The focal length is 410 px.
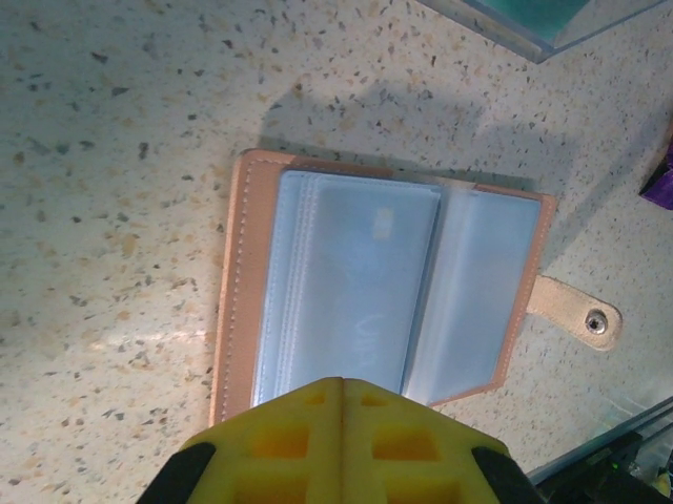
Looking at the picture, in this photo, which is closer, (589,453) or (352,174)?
(352,174)

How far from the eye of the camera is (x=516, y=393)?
10.07 inches

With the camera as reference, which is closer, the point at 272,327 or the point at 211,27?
the point at 211,27

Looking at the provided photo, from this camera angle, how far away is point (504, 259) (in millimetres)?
184

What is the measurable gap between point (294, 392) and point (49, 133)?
79mm

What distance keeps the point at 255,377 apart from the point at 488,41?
153mm

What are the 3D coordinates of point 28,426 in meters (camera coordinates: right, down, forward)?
(-0.079, 0.045, 0.105)

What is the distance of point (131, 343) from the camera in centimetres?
11.4

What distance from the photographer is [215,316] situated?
0.126 meters

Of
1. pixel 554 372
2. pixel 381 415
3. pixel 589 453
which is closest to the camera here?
pixel 381 415

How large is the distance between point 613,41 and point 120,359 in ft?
0.870

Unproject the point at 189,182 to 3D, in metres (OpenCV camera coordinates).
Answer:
(-0.040, -0.019, 0.111)

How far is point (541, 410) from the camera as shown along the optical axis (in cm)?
28.5

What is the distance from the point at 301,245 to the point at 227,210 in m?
0.024

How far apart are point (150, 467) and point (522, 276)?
174 mm

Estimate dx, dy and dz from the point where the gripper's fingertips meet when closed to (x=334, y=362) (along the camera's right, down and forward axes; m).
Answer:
(-0.002, 0.004, 0.048)

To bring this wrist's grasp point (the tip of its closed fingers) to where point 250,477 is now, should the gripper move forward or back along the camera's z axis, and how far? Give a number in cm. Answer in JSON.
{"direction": "back", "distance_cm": 3.5}

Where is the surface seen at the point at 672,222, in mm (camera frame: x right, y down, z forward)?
(275, -24, 332)

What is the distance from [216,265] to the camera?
122 millimetres

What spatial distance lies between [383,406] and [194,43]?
9.7cm

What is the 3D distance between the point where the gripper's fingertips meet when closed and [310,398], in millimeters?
15

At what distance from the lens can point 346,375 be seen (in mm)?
146

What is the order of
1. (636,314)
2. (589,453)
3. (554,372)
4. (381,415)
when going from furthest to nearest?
(589,453)
(636,314)
(554,372)
(381,415)

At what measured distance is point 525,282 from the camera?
0.665 feet

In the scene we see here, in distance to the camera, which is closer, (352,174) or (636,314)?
(352,174)

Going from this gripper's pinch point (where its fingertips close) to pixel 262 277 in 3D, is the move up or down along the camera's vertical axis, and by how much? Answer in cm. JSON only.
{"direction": "up", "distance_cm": 2.6}

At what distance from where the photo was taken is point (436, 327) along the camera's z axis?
0.554 ft
